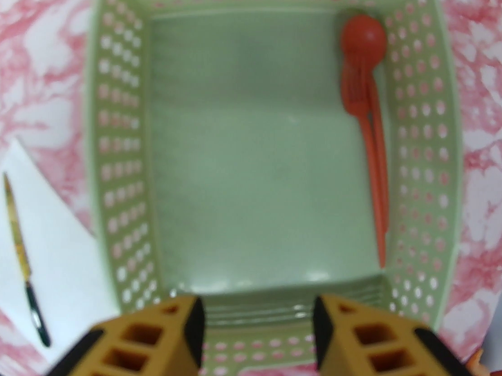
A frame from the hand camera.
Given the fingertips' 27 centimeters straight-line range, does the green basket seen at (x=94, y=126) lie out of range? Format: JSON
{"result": false}
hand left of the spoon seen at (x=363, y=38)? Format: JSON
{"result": true}
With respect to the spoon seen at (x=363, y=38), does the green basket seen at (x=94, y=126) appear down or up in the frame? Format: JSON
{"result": "down"}
